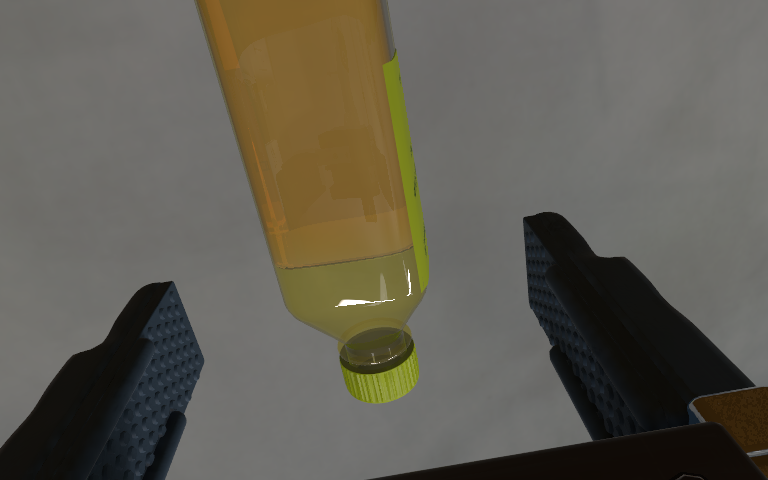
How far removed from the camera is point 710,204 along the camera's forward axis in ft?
1.90

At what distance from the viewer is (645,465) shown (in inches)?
2.34

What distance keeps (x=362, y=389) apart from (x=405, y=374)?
2.0cm

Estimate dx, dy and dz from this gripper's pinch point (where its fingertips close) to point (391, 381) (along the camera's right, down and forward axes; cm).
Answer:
(1.1, 4.7, 8.3)

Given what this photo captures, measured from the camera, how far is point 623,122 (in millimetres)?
513

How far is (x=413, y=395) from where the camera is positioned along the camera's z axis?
0.56m

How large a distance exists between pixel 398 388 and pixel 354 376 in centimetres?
2.0

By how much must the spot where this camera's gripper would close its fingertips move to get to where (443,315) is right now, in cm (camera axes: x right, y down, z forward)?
(6.6, 6.0, 38.6)

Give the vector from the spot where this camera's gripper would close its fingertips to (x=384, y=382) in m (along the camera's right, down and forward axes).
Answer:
(0.008, 0.047, 0.083)

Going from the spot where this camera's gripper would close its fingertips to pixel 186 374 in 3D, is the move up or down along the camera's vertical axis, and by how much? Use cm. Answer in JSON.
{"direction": "down", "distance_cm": 2.1}

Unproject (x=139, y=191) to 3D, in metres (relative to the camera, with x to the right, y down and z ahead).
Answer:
(-0.188, -0.037, 0.419)

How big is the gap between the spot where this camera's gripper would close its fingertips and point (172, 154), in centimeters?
31.4

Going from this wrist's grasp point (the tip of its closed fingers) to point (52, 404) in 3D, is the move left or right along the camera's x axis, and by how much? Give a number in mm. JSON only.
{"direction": "left", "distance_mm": 56}

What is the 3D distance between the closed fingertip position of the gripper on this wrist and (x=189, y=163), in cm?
31.3

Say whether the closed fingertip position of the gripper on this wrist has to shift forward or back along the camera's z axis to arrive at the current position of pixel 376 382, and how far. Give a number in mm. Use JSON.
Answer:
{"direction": "forward", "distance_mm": 82}

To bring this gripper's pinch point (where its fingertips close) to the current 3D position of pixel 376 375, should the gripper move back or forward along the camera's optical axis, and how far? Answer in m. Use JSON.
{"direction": "forward", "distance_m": 0.081}

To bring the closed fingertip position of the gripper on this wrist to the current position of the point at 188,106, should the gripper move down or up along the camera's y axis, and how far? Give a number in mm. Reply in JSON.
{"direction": "up", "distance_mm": 114}

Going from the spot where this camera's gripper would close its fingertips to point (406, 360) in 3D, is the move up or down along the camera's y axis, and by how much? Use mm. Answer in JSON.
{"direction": "down", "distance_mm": 38}

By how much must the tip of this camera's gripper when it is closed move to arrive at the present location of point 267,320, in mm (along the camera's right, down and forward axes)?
(-97, 58, 336)

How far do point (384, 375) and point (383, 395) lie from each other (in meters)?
0.01
